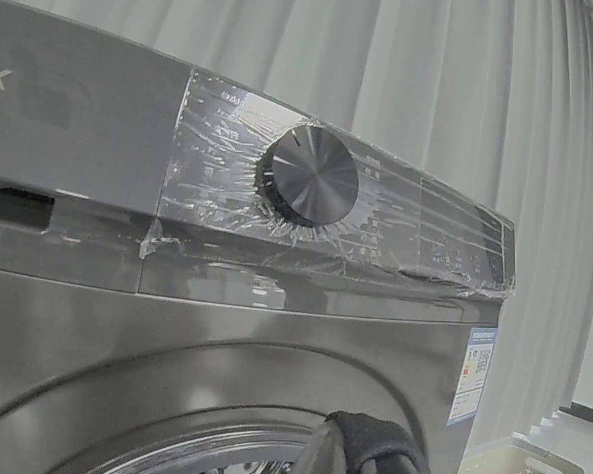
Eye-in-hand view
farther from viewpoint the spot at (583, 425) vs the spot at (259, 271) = the spot at (583, 425)
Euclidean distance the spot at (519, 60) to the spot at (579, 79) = 34.2 inches
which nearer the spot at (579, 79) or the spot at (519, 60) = the spot at (519, 60)
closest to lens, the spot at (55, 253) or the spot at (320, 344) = the spot at (55, 253)
